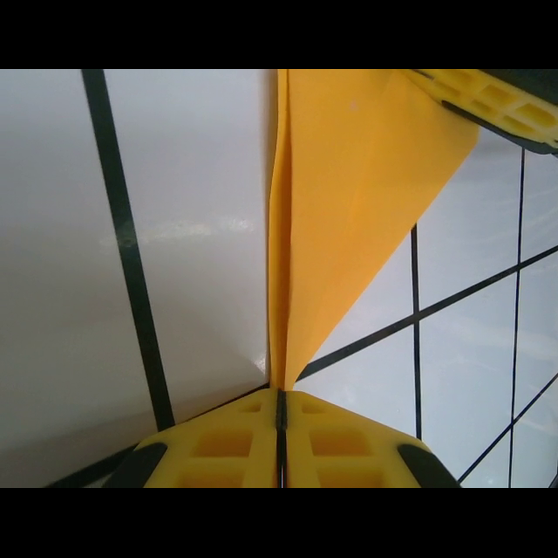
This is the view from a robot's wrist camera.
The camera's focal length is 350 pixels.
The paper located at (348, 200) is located 63mm from the end effector's fingertips.
